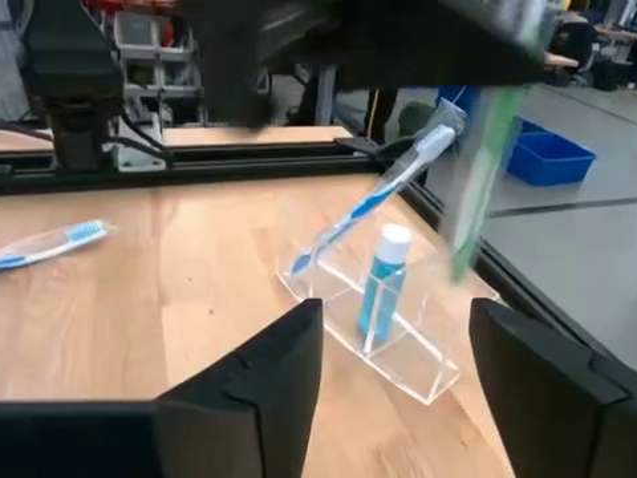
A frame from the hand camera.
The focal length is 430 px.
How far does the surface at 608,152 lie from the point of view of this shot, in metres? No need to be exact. roughly 3.50 metres
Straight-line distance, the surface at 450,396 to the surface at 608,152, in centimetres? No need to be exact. roughly 410 centimetres
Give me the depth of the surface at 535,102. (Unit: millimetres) roughly 4385 millimetres
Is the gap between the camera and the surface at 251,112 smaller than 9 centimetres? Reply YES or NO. NO
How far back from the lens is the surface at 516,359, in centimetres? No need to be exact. roughly 8 centimetres
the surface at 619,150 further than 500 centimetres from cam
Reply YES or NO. NO
